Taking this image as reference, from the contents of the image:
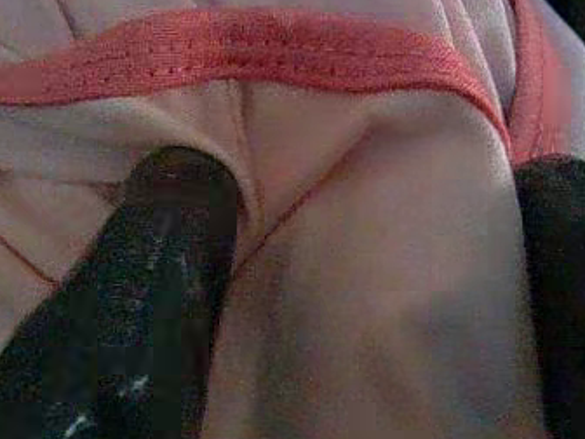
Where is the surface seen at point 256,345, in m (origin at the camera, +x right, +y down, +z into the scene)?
(-0.005, 0.017, 0.098)

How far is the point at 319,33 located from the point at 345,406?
5.0 centimetres

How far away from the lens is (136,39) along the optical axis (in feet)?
0.33

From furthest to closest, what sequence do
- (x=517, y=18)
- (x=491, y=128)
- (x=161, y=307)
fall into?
(x=517, y=18)
(x=491, y=128)
(x=161, y=307)

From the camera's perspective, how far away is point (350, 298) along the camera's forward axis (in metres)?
0.09

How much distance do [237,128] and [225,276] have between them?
0.070 feet

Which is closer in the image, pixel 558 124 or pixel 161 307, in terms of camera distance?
pixel 161 307

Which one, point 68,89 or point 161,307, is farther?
point 68,89

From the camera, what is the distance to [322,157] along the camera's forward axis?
0.316ft

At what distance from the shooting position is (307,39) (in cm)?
9.8

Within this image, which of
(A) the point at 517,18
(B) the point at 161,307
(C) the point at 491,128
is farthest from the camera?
(A) the point at 517,18

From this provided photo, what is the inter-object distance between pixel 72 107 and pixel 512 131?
65 mm

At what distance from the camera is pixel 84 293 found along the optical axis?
0.07 meters

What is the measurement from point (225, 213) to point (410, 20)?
0.04 m

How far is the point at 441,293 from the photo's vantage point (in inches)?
3.29

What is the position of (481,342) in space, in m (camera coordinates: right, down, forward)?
(0.022, 0.014, 0.082)

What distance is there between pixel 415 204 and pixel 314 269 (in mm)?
16

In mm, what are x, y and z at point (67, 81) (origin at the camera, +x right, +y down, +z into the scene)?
(-33, -20, 103)

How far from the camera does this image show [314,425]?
0.289ft

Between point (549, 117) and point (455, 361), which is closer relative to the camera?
point (455, 361)

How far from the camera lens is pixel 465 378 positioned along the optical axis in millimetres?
82

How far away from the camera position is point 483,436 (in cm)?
8.1
